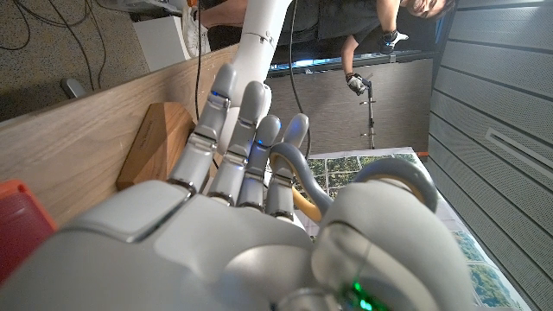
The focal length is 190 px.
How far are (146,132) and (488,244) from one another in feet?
7.048

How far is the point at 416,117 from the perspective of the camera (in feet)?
6.326

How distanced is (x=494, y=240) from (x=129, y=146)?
2.114 metres

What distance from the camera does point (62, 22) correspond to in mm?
906

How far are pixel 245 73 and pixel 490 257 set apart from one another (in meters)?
2.078

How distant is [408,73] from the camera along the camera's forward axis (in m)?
1.807

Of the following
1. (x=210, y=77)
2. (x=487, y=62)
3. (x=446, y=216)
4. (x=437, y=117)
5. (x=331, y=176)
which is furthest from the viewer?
(x=437, y=117)

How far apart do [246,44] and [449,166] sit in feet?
7.013

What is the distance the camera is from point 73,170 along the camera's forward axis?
183mm

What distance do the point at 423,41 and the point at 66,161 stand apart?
7.634ft

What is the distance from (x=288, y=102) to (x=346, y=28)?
2.588 ft

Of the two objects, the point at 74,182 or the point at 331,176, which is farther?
the point at 331,176

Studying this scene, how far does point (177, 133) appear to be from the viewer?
0.268m

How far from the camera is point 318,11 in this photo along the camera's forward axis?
1.404m

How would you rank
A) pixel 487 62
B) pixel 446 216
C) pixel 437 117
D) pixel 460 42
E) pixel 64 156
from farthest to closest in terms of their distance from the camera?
pixel 437 117
pixel 460 42
pixel 487 62
pixel 446 216
pixel 64 156

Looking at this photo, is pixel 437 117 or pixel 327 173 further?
pixel 437 117

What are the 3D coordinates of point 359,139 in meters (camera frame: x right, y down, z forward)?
(0.836, -0.218, 2.018)

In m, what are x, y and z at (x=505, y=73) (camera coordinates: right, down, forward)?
(1.449, -0.525, 1.240)

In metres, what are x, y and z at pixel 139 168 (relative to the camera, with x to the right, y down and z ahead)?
(-0.169, 0.007, 0.230)

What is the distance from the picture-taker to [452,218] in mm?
756

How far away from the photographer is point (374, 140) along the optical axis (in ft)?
6.621

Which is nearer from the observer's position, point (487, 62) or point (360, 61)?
point (487, 62)

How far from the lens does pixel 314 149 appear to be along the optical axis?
2.083 m
